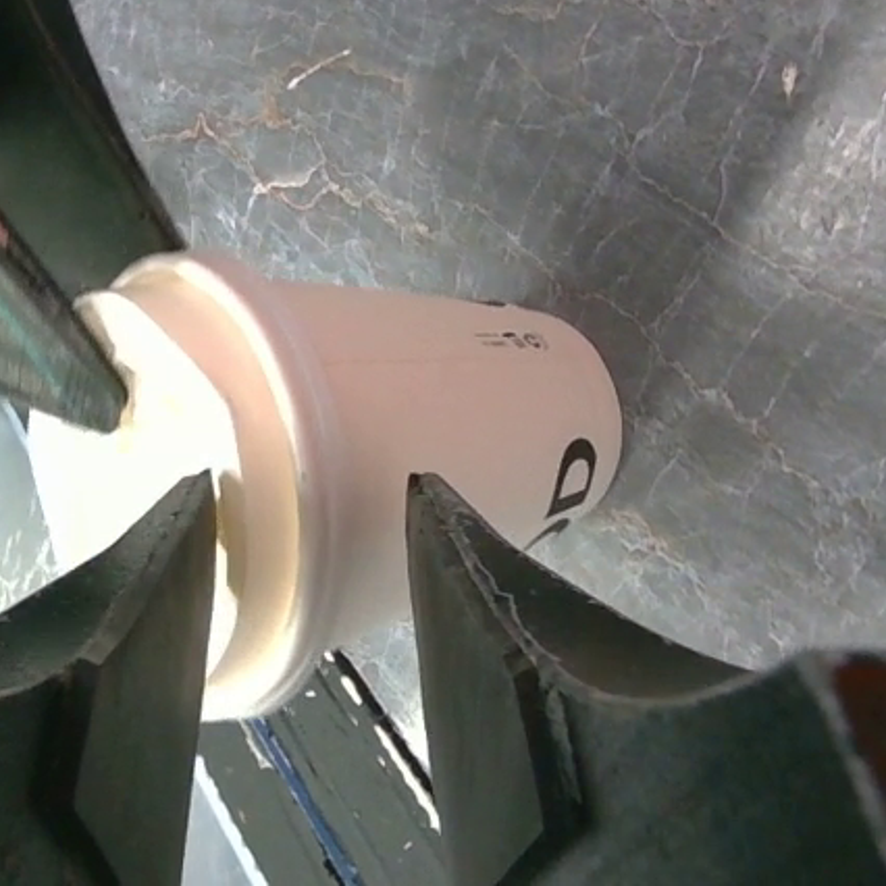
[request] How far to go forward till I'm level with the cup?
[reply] It's 1.1 centimeters.
